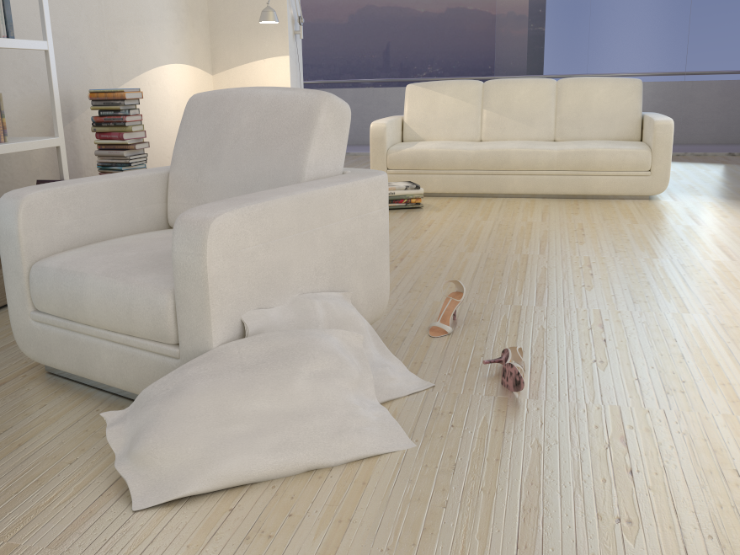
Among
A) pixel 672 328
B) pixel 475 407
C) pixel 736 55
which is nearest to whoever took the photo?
pixel 475 407

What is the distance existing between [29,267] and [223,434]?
99 centimetres

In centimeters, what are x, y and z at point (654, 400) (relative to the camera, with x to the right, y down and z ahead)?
(78, 34, 208)

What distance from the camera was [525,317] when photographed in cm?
281

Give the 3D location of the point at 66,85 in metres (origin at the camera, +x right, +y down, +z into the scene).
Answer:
(-1.84, -1.17, 4.49)

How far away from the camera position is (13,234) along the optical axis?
2.23m

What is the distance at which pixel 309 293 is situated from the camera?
2138mm

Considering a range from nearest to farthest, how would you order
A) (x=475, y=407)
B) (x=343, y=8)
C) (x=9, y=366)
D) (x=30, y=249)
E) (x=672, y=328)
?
(x=475, y=407)
(x=30, y=249)
(x=9, y=366)
(x=672, y=328)
(x=343, y=8)

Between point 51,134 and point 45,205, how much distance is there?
2.37 meters

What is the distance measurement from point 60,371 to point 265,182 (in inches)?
34.3

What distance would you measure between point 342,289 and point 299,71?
4.63m

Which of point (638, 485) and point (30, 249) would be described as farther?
point (30, 249)

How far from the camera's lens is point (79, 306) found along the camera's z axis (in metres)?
2.10

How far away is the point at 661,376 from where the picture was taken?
2240mm

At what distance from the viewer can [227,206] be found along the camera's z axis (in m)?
1.87

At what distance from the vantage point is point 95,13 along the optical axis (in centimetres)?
474

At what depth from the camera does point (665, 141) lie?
521cm

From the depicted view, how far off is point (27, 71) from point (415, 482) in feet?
11.7

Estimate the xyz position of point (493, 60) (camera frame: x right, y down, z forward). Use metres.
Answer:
(2.42, -4.24, 14.60)

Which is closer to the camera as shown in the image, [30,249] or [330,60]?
[30,249]

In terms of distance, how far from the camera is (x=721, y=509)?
1.56 metres

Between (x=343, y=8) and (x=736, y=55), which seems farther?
(x=343, y=8)

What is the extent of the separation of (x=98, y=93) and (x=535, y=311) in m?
2.93
